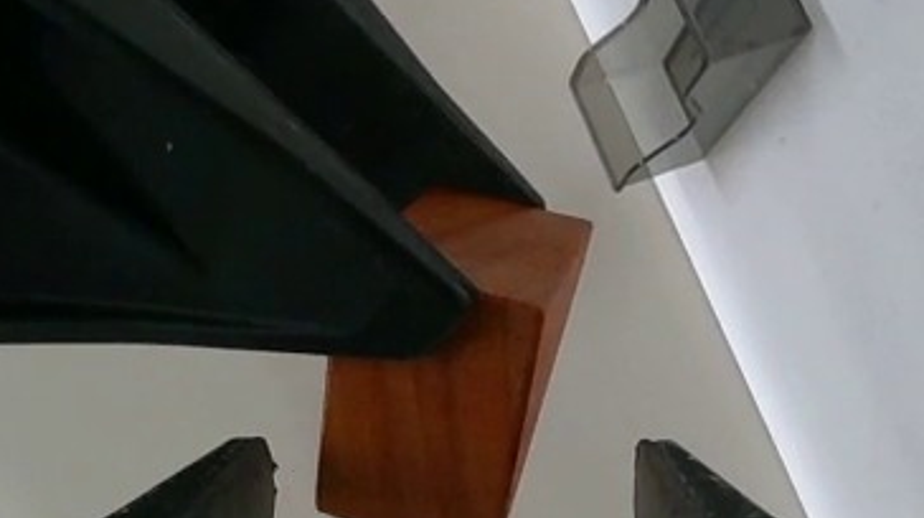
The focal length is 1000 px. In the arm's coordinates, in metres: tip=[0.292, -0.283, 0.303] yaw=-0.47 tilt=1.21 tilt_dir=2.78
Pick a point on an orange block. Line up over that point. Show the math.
Orange block: pixel (440, 382)
Spot straight below the gripper: (445, 462)
Offset right in the picture: about -0.003 m
Offset up in the picture: about 0.017 m
Picture right, in the arm's axes = (cos(yaw), sin(yaw)) = (cos(-0.47), sin(-0.47)) = (0.892, -0.453)
Picture up, in the arm's axes = (-sin(yaw), cos(yaw)) = (0.453, 0.892)
Move = offset right * picture right + offset up * picture up = -0.003 * (0.892, -0.453) + 0.017 * (0.453, 0.892) = (0.005, 0.017) m
Goal = tip + move = (0.292, -0.283) + (0.005, 0.017) = (0.297, -0.266) m
Length of the move = sqrt(0.005^2 + 0.017^2) = 0.018 m
Lined up already (within 0.02 m)? 0.018 < 0.02, so yes
